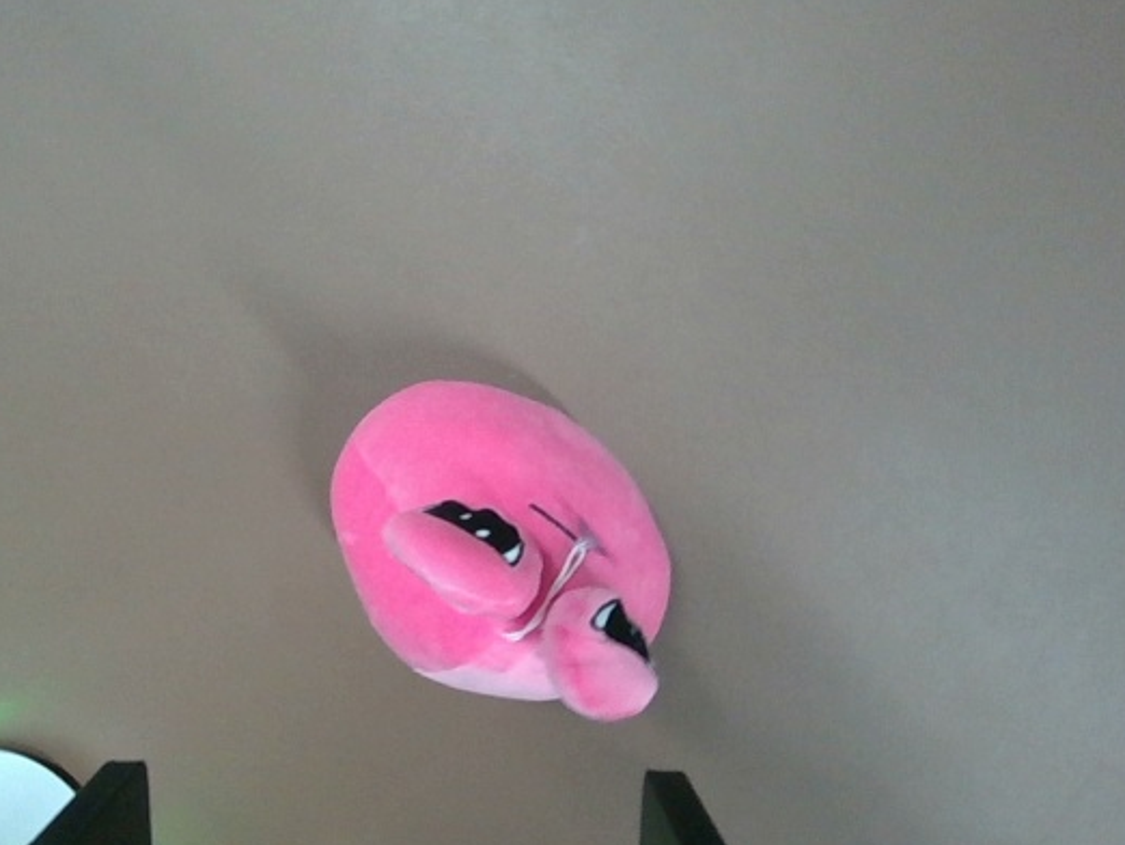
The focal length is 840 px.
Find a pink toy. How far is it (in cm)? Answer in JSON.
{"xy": [501, 544], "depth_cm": 32.7}
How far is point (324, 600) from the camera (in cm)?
53.4
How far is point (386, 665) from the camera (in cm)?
53.8
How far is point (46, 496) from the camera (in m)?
0.55
